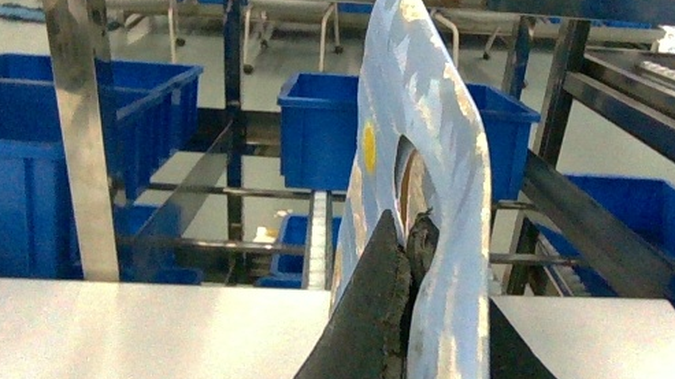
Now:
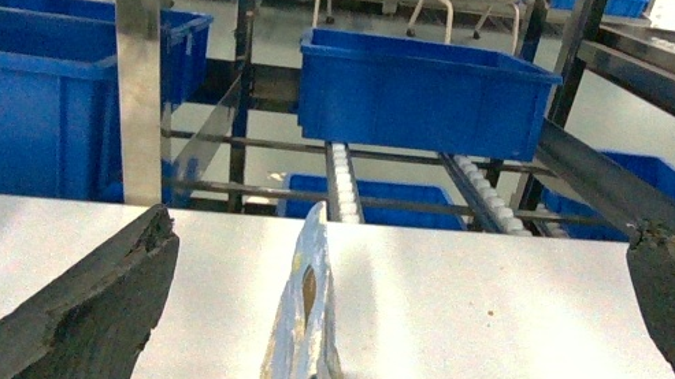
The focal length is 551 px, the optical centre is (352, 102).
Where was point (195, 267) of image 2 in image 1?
[143, 345]
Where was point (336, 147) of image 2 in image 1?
[317, 195]
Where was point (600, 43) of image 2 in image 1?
[585, 74]
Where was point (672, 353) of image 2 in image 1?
on the gripper
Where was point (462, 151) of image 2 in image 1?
hidden
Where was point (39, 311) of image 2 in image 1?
on the gripper
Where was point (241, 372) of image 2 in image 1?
out of view
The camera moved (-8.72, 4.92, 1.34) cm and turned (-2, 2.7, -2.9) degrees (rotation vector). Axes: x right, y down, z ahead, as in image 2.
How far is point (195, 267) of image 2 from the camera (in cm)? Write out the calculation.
In image 1: (143, 345)
Lens distortion: small
Without the rotation = (143, 345) rotated by (2, -2.7, 2.9) degrees = (104, 315)
Shift in x = 104 - 195 = -91 px
Pixels from centre = 104 - 352 = -248 px
Depth = (focal length * move right - pixels from centre * move ahead) / shift = (551 * (-8.72) - (-248) * 1.34) / (-91) = (-4804.72 - (-332.32)) / (-91) = -4472.4 / (-91) = 49.1 cm
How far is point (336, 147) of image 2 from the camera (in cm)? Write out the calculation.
In image 1: (317, 195)
Lens distortion: small
Without the rotation = (317, 195) rotated by (2, -2.7, 2.9) degrees = (287, 173)
Shift in x = 287 - 336 = -49 px
Pixels from centre = 287 - 352 = -65 px
Depth = (focal length * move right - pixels from centre * move ahead) / shift = (551 * (-8.72) - (-65) * 1.34) / (-49) = (-4804.72 - (-87.1)) / (-49) = -4717.62 / (-49) = 96.3 cm
